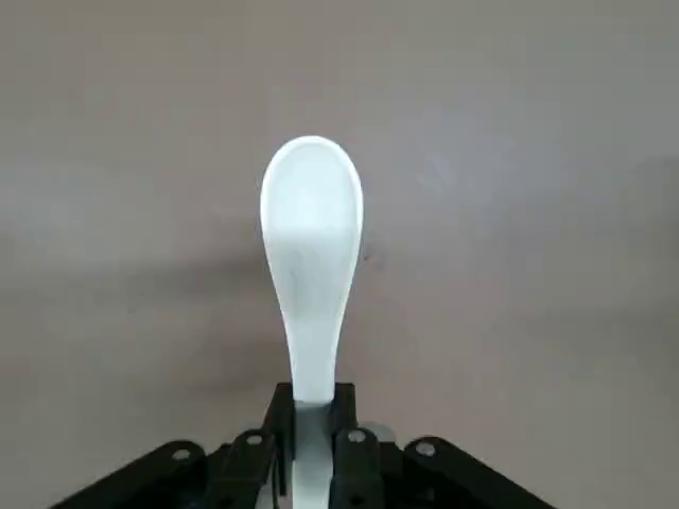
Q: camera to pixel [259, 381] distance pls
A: roughly 350 mm
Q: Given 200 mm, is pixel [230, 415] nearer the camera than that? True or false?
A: false
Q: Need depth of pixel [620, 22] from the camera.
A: roughly 318 mm
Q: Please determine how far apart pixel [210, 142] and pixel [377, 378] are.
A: roughly 240 mm
